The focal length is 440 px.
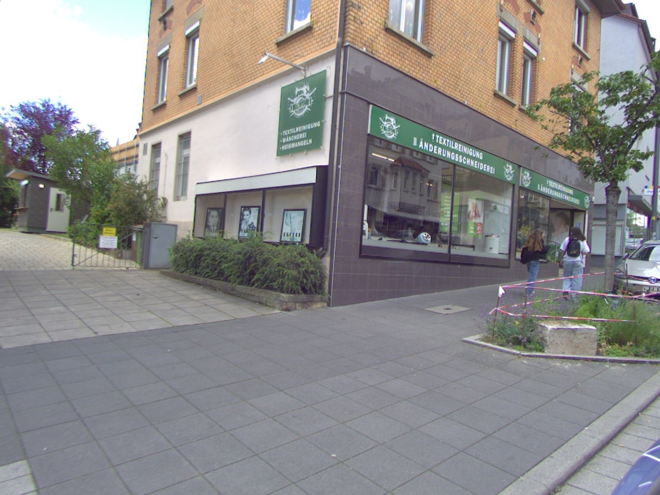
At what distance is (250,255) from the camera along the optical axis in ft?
27.5

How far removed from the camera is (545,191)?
1409 cm

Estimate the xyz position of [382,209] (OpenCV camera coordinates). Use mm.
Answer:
(1249, -883, 10579)

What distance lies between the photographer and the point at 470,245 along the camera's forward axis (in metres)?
13.5

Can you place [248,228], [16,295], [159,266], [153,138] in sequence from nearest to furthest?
[16,295] → [248,228] → [159,266] → [153,138]

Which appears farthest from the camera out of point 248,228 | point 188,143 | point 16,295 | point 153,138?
point 153,138

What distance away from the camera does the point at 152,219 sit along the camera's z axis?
14015 mm

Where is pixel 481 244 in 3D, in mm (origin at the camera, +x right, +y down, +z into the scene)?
(4554, -88, 13497)

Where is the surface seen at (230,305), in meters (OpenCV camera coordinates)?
(-1.71, 0.97, 7.43)

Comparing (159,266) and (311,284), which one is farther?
(159,266)

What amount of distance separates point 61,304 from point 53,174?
12.9m

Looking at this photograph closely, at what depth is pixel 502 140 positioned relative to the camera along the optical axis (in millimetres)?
12146

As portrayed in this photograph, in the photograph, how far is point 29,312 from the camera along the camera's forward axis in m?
6.27

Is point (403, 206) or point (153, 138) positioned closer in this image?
point (403, 206)

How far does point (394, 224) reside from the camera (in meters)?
14.7

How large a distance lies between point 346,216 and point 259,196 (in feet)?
8.65

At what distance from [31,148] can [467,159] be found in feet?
90.1

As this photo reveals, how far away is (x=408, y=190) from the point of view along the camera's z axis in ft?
32.8

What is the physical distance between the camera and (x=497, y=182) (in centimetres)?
1325

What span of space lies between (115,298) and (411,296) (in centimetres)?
582

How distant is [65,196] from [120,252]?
10.7m

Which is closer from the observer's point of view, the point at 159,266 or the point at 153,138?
the point at 159,266

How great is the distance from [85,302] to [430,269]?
7.05 m
